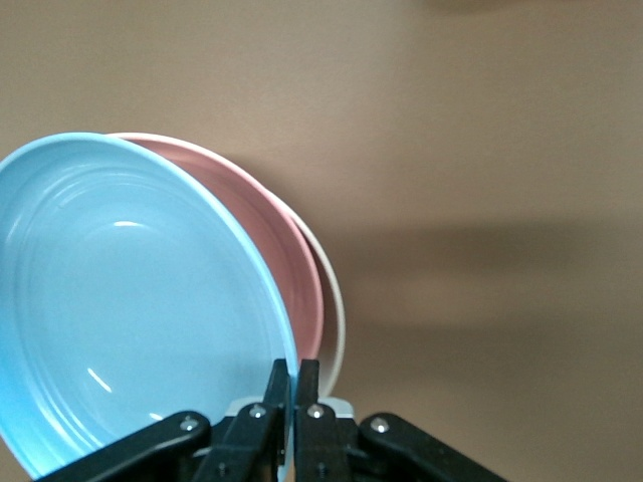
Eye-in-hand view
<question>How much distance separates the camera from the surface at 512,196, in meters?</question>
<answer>0.224 m</answer>
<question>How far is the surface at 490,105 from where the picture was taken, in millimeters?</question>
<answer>218 mm</answer>
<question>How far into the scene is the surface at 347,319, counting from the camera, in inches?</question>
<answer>9.9 in</answer>
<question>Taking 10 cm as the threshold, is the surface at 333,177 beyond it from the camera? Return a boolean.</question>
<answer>true</answer>
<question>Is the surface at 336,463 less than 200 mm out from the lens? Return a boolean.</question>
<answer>true</answer>
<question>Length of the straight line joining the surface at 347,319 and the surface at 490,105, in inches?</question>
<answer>6.0 in</answer>
